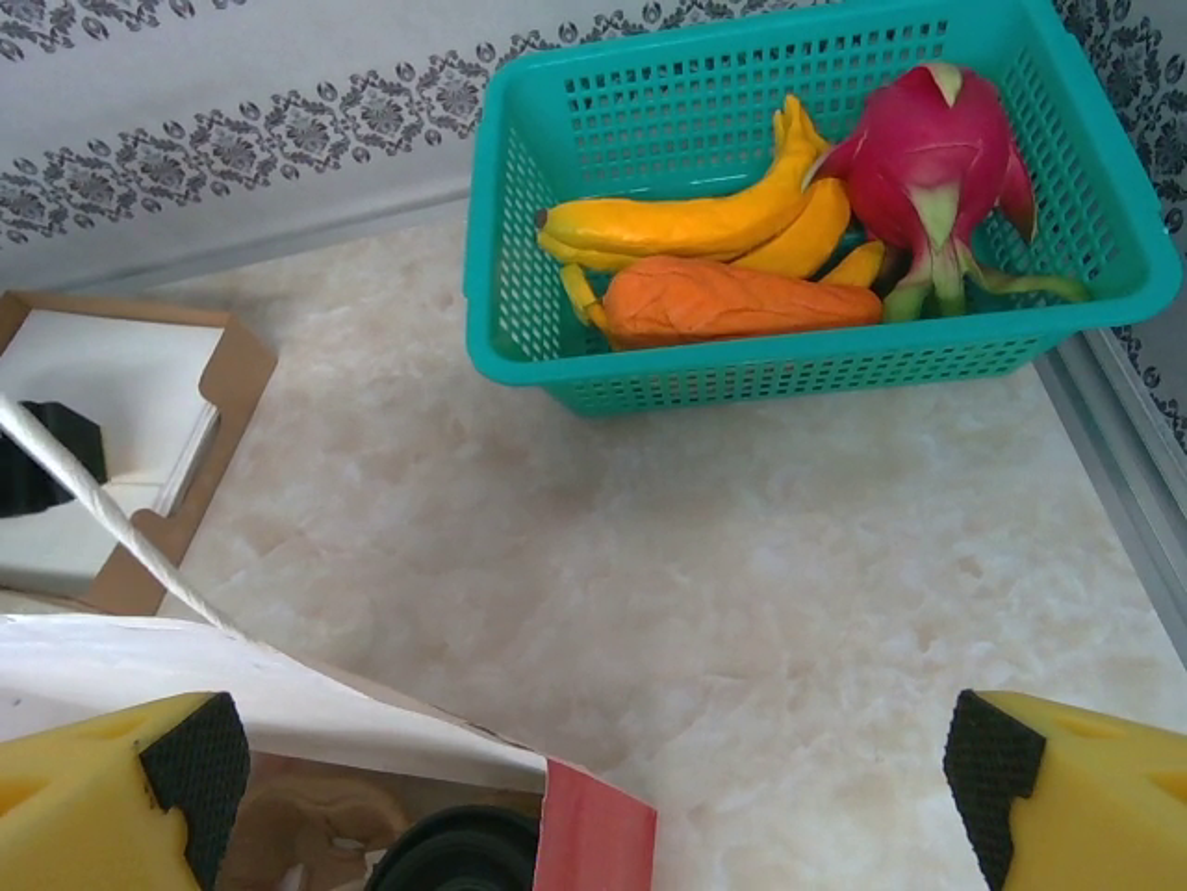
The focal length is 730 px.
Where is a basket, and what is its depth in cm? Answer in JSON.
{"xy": [740, 381], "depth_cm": 42.2}
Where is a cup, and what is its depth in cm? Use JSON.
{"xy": [455, 856], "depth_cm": 26.4}
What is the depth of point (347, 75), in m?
0.514
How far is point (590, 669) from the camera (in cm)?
40.5
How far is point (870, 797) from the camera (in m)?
0.355
